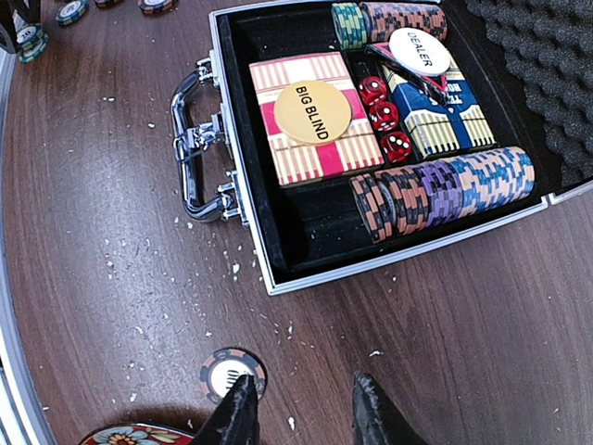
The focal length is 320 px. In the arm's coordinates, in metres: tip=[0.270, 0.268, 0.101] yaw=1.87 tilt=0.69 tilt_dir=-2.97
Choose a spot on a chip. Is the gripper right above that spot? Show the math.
Chip: at (229, 363)
Where the gripper would land: (291, 350)
Error right in the image ≈ -0.037 m
Error up in the image ≈ -0.008 m
Image right, in the arm's axes = (cos(yaw), sin(yaw)) = (cos(1.87), sin(1.87)) = (-0.295, 0.956)
Image up, in the arm's axes = (-sin(yaw), cos(yaw)) = (-0.956, -0.295)
Move = error right · image right + error up · image up = -0.037 · (-0.295, 0.956) + (-0.008) · (-0.956, -0.295) = (0.019, -0.033) m
Goal = tip + move = (0.270, 0.268) + (0.019, -0.033) = (0.289, 0.235) m
Distance to move = √(0.019² + (-0.033)²) = 0.038 m
Lined up (within 0.02 m)? 0.038 ≥ 0.02, so no
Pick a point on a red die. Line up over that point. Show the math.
Red die: at (373, 90)
Where the gripper would land: (291, 350)
Error right in the image ≈ 0.057 m
Error up in the image ≈ 0.168 m
Image right, in the arm's axes = (cos(yaw), sin(yaw)) = (cos(1.87), sin(1.87)) = (-0.295, 0.956)
Image up, in the arm's axes = (-sin(yaw), cos(yaw)) = (-0.956, -0.295)
Move = error right · image right + error up · image up = 0.057 · (-0.295, 0.956) + 0.168 · (-0.956, -0.295) = (-0.177, 0.005) m
Goal = tip + move = (0.270, 0.268) + (-0.177, 0.005) = (0.093, 0.273) m
Distance to move = √((-0.177)² + 0.005²) = 0.177 m
Lined up before the move (within 0.02 m)? 0.177 ≥ 0.02, so no
